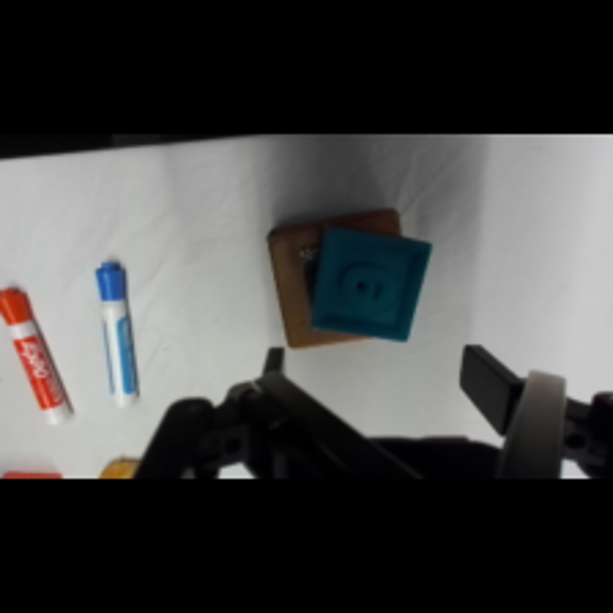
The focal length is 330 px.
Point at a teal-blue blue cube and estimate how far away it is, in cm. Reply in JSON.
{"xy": [368, 283], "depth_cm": 20.7}
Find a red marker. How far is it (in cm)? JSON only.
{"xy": [15, 307], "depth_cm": 26.7}
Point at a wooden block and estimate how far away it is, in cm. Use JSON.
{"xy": [288, 244], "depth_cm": 21.9}
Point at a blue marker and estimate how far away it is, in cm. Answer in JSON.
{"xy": [110, 280], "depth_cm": 25.6}
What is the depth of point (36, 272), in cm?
26.9
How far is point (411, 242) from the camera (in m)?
0.20
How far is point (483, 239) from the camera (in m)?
0.25
